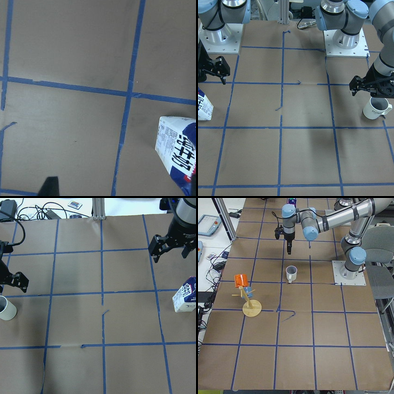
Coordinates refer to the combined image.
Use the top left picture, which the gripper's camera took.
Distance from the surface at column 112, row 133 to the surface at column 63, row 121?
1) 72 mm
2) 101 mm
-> 2
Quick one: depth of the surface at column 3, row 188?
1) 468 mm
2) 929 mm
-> 1
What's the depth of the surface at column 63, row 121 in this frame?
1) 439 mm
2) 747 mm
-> 1
